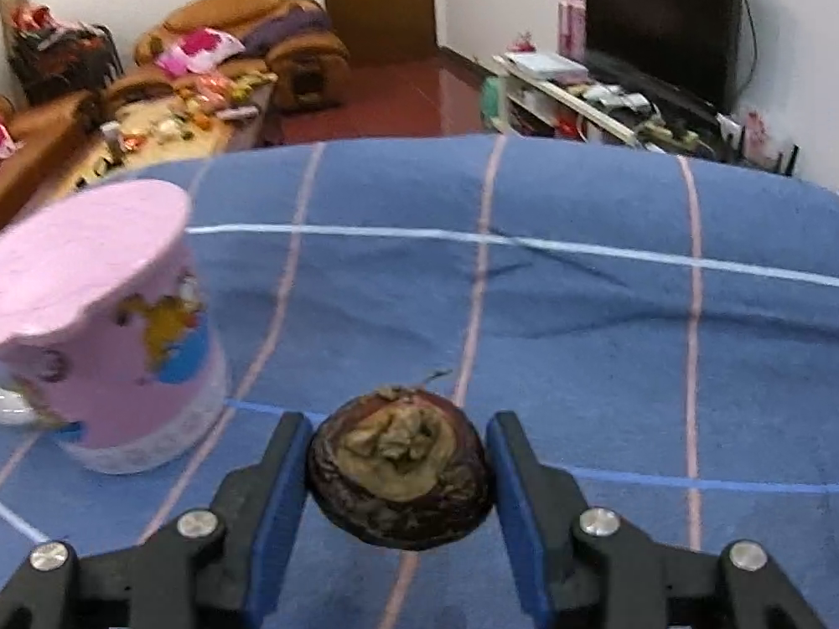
Query: If you faced the camera, which of your ears, left or right, would be farther from the blue checked cloth near column 740, row 353?
Result: Right
Query: Which way, left or right, is the wrong direction to pan the camera to centre the blue checked cloth near column 740, row 353?
Result: Left
